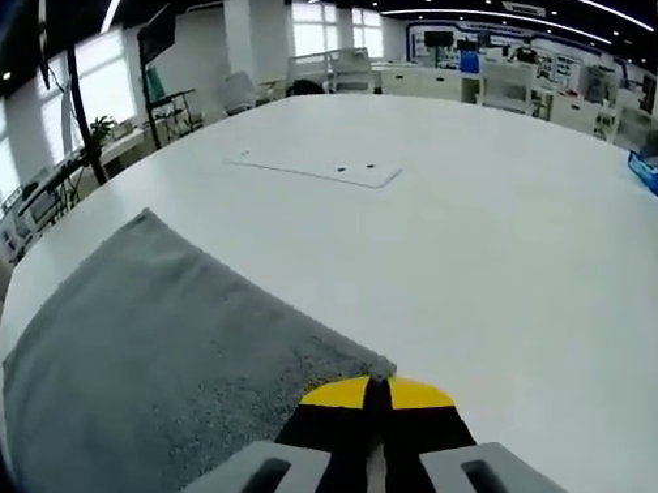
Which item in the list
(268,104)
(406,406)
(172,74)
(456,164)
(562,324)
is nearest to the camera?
(406,406)

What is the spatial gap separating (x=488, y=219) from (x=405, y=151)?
0.177 m

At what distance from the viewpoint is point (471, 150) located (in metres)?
0.336

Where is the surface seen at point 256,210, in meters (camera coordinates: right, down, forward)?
(-0.073, -0.036, 0.270)

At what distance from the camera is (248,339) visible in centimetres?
14.6

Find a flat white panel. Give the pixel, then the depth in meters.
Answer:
(316, 167), 0.333 meters

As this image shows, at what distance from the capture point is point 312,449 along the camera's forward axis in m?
0.061

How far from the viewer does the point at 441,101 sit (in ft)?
2.166

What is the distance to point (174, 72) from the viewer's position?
3.412 metres

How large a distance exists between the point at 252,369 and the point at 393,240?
0.134m

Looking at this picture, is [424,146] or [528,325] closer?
[528,325]

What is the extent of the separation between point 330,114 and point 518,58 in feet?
18.153

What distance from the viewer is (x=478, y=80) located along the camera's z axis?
196.2 centimetres

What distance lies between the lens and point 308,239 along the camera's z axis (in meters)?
0.219

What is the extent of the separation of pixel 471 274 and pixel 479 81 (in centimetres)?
270.3

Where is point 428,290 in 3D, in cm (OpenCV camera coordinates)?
(6.1, 2.7, 16.1)

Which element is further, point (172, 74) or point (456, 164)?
point (172, 74)

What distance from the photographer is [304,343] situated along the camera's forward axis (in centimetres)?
13.4

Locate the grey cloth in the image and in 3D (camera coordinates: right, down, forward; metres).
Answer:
(159,356), at (-0.111, 0.068, 0.143)

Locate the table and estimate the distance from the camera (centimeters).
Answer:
[485,252], 17.9 centimeters
